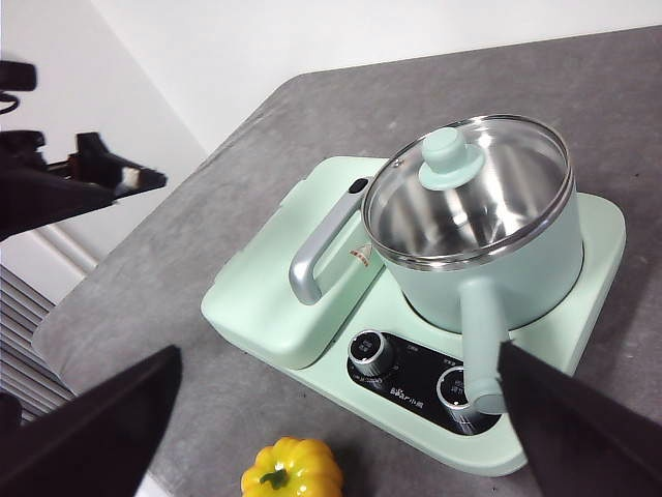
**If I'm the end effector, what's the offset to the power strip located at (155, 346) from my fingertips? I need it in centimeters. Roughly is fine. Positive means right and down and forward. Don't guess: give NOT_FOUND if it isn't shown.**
NOT_FOUND

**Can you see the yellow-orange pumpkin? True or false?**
true

